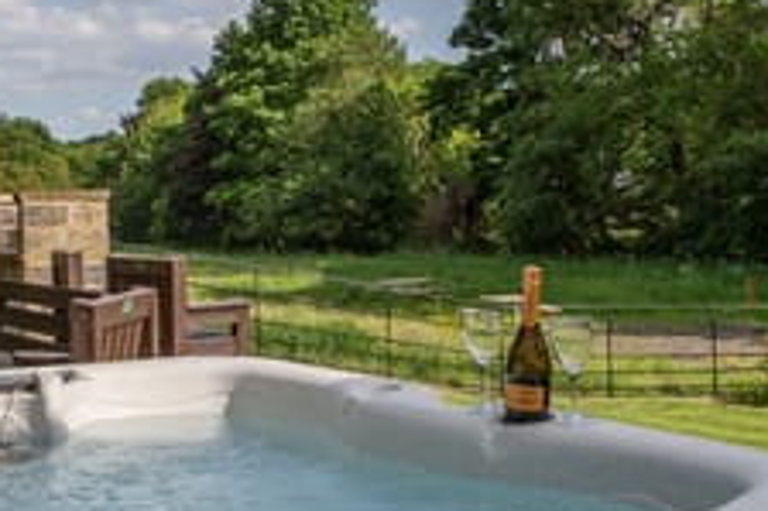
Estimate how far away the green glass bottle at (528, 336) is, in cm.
275.0
